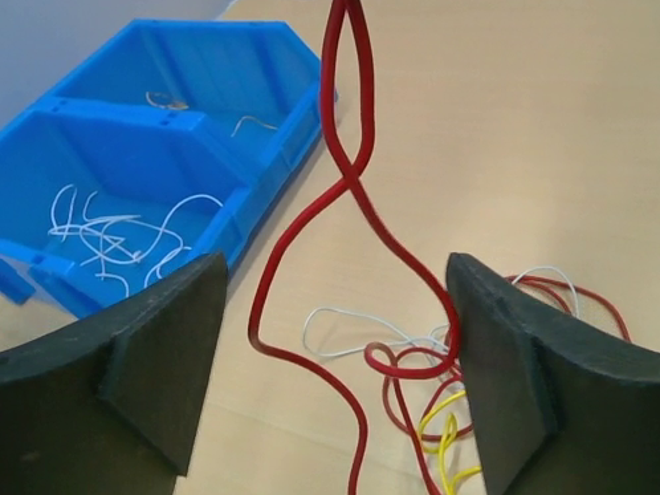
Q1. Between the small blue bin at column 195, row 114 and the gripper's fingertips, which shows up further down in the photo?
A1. The gripper's fingertips.

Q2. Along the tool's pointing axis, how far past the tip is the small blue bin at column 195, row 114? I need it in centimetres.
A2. ~23.6 cm.

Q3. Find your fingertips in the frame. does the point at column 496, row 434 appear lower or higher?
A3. Lower.

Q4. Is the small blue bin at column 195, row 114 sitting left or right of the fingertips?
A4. Left.

